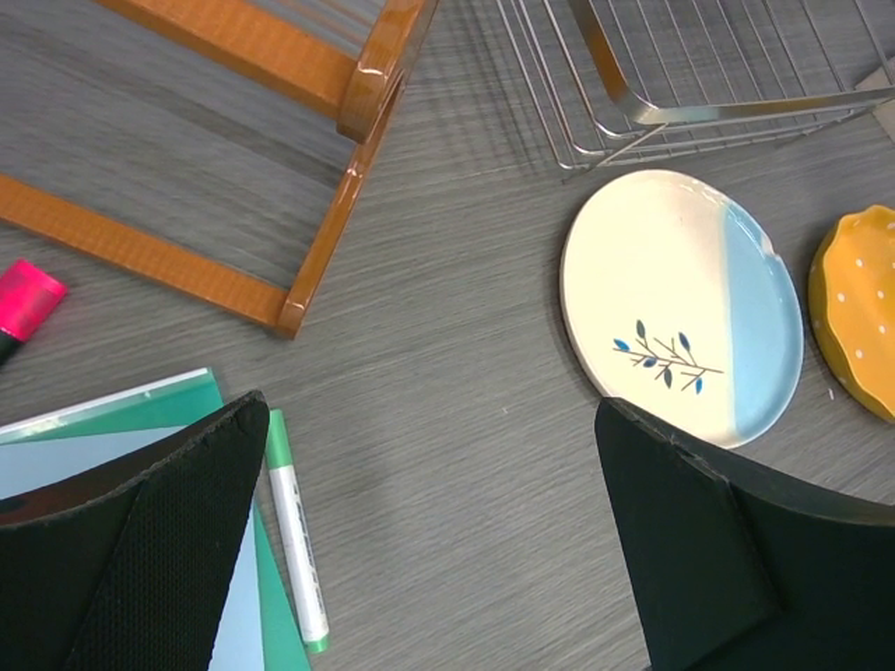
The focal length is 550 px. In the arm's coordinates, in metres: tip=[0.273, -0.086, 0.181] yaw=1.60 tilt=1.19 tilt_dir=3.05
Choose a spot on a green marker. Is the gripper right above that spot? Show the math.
Green marker: at (290, 516)
Going straight down, the gripper lands at: (349, 456)
Error right in the image ≈ -0.030 m
Error up in the image ≈ -0.032 m
Image right, in the arm's axes = (cos(yaw), sin(yaw)) = (cos(1.60), sin(1.60)) = (-0.029, 1.000)
Image up, in the arm's axes = (-sin(yaw), cos(yaw)) = (-1.000, -0.029)
Move = error right × image right + error up × image up = -0.030 × (-0.029, 1.000) + (-0.032) × (-1.000, -0.029) = (0.033, -0.029) m
Target = tip + move = (0.273, -0.086) + (0.033, -0.029) = (0.306, -0.115) m
Length of the move = √(0.033² + (-0.029)²) = 0.044 m
Lined up (within 0.02 m)? 0.044 ≥ 0.02, so no
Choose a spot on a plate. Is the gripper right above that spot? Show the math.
Plate: at (681, 311)
Going straight down, the gripper lands at: (349, 456)
Error right in the image ≈ 0.230 m
Error up in the image ≈ 0.107 m
Image right, in the arm's axes = (cos(yaw), sin(yaw)) = (cos(1.60), sin(1.60)) = (-0.029, 1.000)
Image up, in the arm's axes = (-sin(yaw), cos(yaw)) = (-1.000, -0.029)
Move = error right × image right + error up × image up = 0.230 × (-0.029, 1.000) + 0.107 × (-1.000, -0.029) = (-0.114, 0.227) m
Target = tip + move = (0.273, -0.086) + (-0.114, 0.227) = (0.159, 0.141) m
Length of the move = √((-0.114)² + 0.227²) = 0.254 m
Lined up (within 0.02 m)? 0.254 ≥ 0.02, so no
